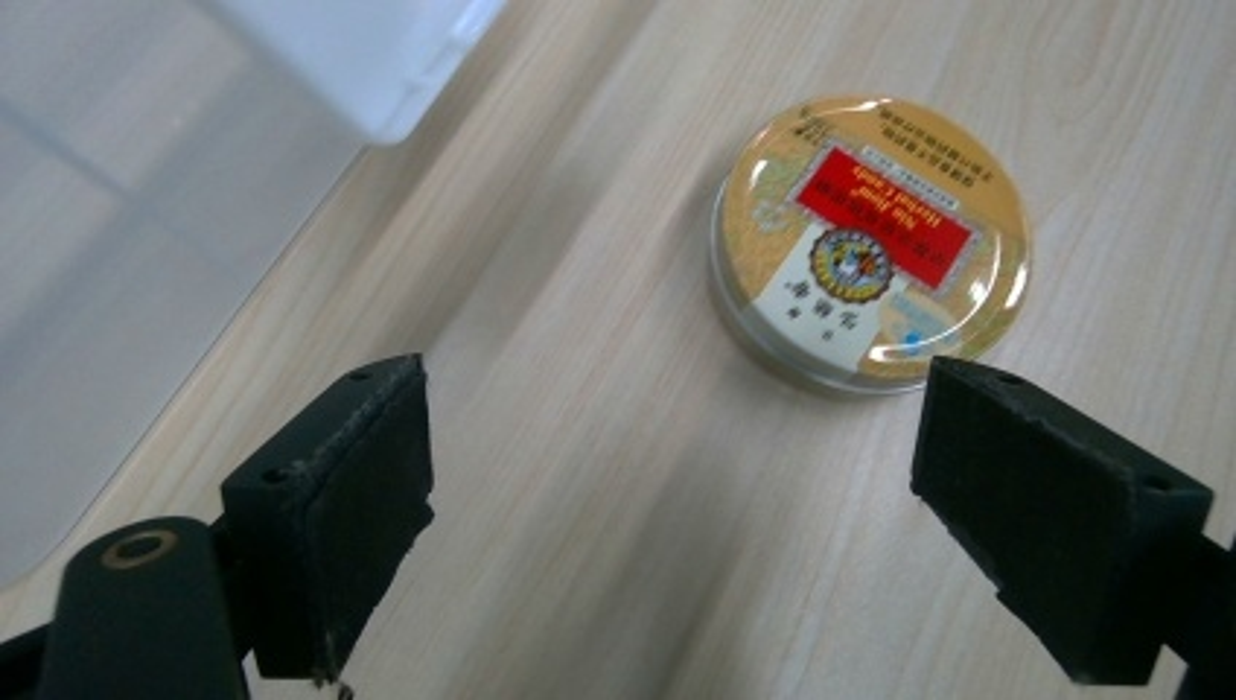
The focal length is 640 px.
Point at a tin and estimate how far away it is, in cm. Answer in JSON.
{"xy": [870, 243], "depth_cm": 13.9}
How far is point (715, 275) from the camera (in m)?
0.147
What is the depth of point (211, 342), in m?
0.151
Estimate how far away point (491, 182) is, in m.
0.165
